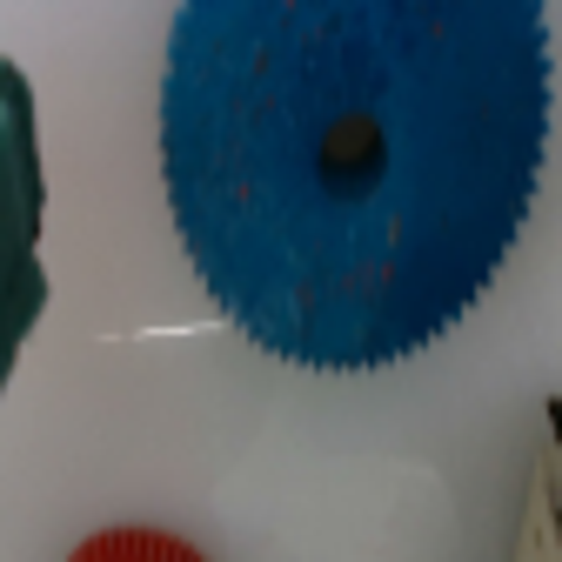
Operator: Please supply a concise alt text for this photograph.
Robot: Objects on a glossy pale surface
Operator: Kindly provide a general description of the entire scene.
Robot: The photograph shows a smooth, pale surface with several objects on it, most of them cut off by the edges of the frame. A blue toothed disc with a central hole dominates the upper part, while a dark green object lies at the left, a ridged red object at the bottom, and a beige item at the lower right. The image is somewhat blurry, and a thin streak of reflected light is visible on the surface.
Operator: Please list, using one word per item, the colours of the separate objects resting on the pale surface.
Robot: Blue, green, red, beige
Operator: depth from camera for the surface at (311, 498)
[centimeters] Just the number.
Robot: 32.4
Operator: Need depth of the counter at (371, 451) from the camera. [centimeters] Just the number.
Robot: 30.9
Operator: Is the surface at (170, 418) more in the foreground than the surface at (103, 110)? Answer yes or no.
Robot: No.
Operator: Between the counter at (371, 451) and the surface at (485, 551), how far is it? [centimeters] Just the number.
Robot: 13.1
